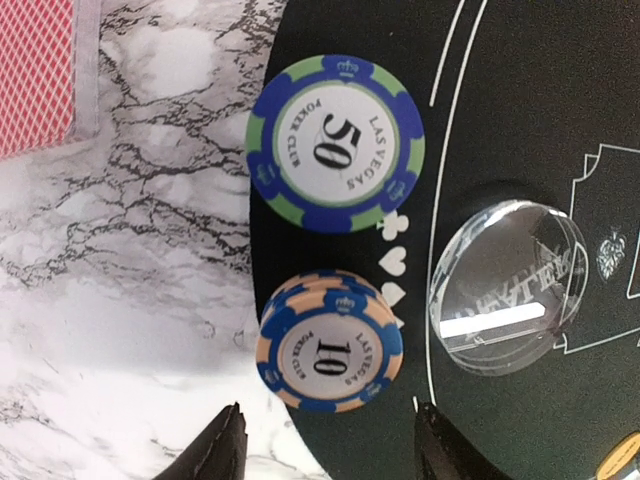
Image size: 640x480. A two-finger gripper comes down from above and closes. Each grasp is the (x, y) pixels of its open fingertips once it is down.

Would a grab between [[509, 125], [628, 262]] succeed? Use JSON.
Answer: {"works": false, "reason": "misses"}

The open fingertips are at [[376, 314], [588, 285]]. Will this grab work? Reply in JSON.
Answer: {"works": false, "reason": "slips"}

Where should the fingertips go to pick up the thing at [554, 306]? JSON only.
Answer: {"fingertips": [[424, 219], [572, 333]]}

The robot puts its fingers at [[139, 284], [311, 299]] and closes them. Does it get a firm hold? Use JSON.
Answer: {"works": false, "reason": "finger_hits_object"}

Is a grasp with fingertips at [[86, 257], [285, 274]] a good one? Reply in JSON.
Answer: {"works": false, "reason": "finger_hits_object"}

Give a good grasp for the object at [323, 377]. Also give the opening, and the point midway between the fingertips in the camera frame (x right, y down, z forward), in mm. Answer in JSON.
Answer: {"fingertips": [[229, 342], [427, 319]], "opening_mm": 61, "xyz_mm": [1, 26, 99]}

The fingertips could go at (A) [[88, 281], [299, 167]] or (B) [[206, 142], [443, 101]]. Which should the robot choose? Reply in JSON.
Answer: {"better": "B", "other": "finger_hits_object"}

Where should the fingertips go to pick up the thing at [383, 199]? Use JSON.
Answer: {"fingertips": [[209, 151], [448, 163]]}

